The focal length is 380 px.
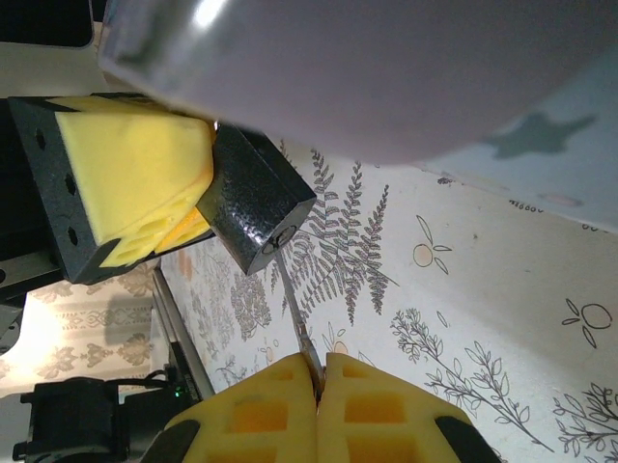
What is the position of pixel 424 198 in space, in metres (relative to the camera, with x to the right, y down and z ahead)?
(0.038, -0.011, 0.126)

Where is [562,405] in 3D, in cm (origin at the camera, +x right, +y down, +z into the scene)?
(6.0, 4.2, 8.9)

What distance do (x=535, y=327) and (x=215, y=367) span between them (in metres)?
0.30

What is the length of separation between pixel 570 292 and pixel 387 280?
6.3 cm

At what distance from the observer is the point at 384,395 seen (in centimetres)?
7.1

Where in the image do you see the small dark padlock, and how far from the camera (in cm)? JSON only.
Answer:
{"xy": [253, 204], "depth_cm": 9.1}

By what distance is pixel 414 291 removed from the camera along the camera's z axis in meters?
0.13

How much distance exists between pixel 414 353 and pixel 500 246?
0.164ft

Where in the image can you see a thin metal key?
[296,311]

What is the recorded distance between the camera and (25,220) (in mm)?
126

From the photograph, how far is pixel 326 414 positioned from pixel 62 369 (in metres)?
0.75

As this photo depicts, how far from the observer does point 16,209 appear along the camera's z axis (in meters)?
0.12

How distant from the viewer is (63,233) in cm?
11.0

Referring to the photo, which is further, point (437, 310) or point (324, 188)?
point (324, 188)

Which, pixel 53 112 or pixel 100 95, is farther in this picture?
pixel 100 95

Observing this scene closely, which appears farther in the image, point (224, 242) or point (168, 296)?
point (168, 296)

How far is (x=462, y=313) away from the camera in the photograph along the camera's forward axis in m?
0.11

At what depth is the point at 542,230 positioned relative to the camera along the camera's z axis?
0.09 meters

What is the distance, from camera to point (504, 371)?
4.02 inches
